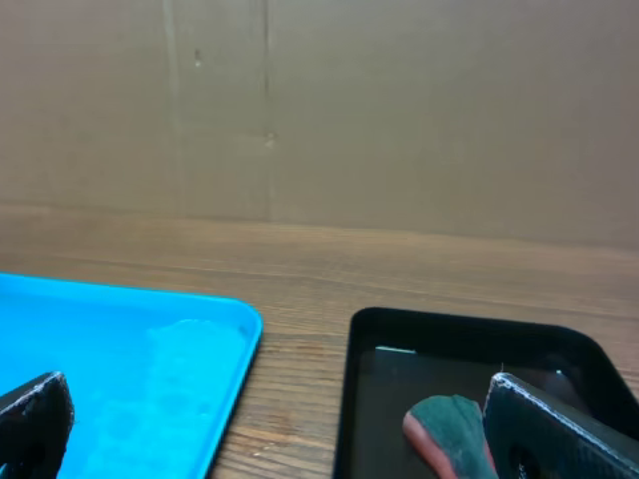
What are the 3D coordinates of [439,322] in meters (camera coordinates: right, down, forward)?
(0.099, 0.069, 0.372)

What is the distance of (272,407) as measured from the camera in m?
0.327

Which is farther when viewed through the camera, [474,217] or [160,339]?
[474,217]

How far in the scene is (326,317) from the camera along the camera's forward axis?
43.7 centimetres

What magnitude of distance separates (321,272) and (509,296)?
20.4 centimetres

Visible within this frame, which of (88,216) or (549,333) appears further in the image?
(88,216)

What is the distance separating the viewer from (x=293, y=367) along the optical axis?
368mm

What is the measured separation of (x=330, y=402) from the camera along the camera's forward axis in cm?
33.7

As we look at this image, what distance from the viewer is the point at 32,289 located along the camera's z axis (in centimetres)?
44.9

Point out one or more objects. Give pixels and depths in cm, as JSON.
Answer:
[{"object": "green-and-red sponge", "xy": [453, 433], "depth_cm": 27.9}, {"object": "cardboard wall", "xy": [280, 108], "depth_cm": 58.4}]

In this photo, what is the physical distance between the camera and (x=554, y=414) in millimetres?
79

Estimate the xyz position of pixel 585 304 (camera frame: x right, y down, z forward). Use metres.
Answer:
(0.273, 0.067, 0.476)

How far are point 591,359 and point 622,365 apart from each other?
0.070 m

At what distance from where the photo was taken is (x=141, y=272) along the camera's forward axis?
1.659 ft

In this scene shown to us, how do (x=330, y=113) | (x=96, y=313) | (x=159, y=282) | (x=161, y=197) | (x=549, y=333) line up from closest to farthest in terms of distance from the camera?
(x=549, y=333)
(x=96, y=313)
(x=159, y=282)
(x=330, y=113)
(x=161, y=197)

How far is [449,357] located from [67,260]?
1.529ft

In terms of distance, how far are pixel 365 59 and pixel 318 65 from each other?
2.32 inches

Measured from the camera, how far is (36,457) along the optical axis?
7.7cm
